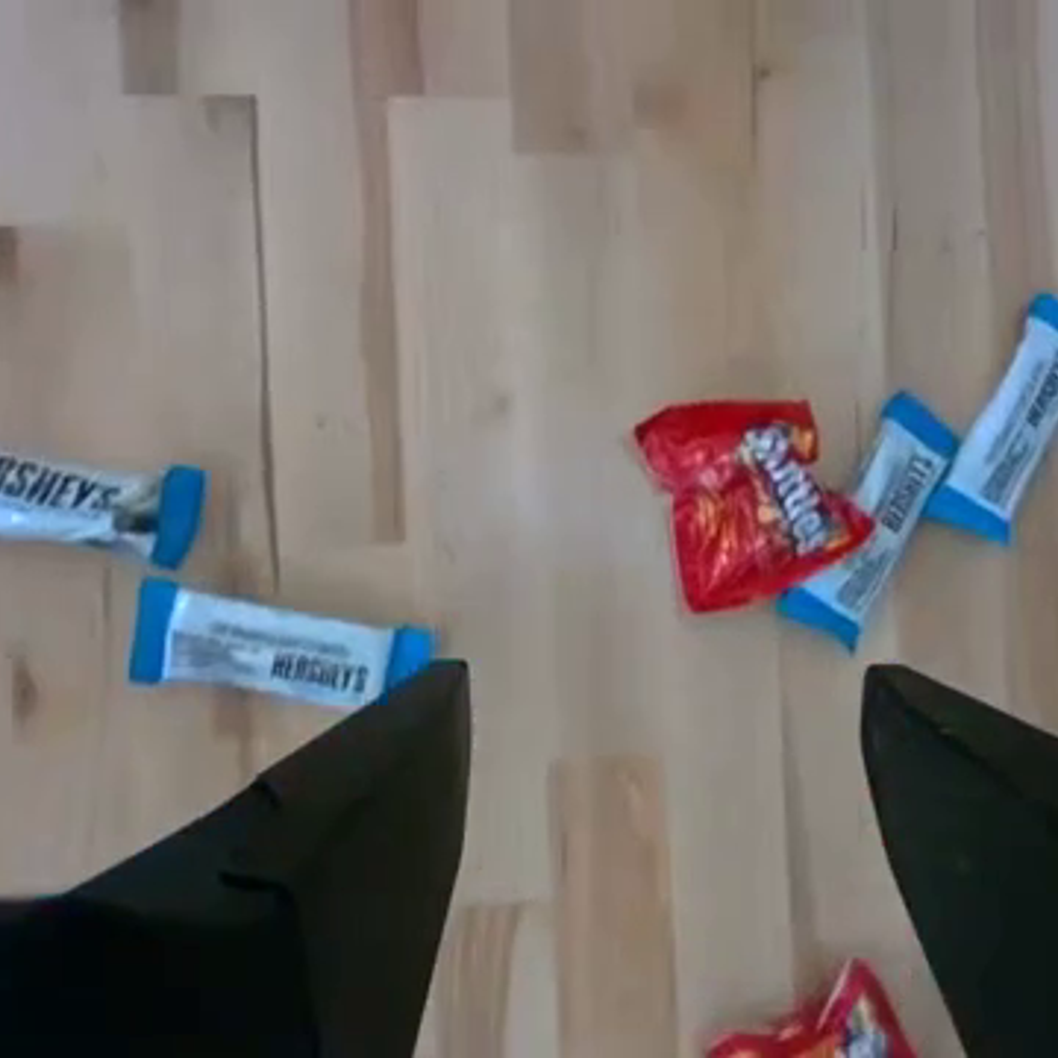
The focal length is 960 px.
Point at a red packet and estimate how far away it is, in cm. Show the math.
Location: (747, 504)
Edges: (728, 400), (784, 589)
Apparent size = sqrt((784 - 728)**2 + (589 - 400)**2) = 197 px
True size ~ 6.8 cm
Depth = focal length * true size / apparent size = 960 * 6.8 / 197 = 33.1 cm
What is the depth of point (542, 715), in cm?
33.5
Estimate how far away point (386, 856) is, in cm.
7.3
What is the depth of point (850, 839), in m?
0.351
